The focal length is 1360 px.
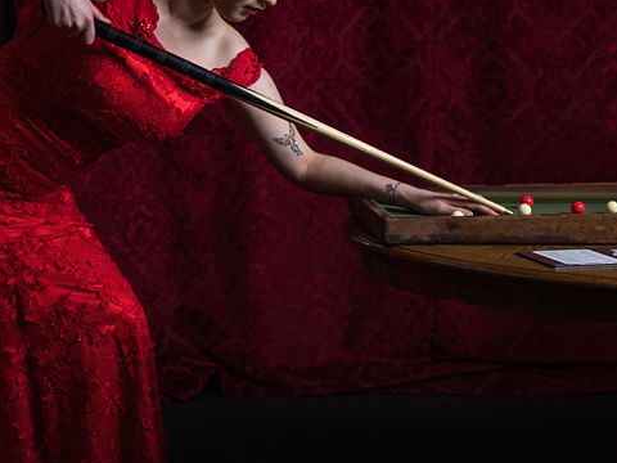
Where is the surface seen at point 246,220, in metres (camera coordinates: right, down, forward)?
(-0.18, -0.03, 4.02)

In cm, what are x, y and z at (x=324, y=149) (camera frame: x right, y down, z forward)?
(5, -24, 393)

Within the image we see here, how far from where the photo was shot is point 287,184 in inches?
157

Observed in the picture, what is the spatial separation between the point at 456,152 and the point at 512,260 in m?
2.08

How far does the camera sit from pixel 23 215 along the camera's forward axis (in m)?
2.43

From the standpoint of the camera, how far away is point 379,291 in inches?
161

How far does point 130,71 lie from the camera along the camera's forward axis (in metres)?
2.34

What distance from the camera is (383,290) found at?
13.4 feet

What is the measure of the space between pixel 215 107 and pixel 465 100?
2.43 ft

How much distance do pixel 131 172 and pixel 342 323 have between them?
77 centimetres

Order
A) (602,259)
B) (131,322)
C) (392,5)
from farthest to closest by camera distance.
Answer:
(392,5) → (131,322) → (602,259)

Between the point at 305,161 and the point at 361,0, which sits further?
the point at 361,0

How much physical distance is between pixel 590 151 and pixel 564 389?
2.37 ft

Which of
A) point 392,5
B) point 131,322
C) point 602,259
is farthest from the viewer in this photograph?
point 392,5

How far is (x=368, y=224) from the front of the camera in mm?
2280

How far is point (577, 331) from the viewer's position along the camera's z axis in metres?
4.11

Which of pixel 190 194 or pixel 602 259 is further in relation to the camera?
pixel 190 194

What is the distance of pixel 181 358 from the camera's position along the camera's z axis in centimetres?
403

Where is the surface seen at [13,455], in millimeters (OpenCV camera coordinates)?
(-507, 387, 2376)

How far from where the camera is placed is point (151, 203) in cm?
398

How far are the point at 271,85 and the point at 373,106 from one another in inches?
56.1

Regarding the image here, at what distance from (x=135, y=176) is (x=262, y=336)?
0.60m
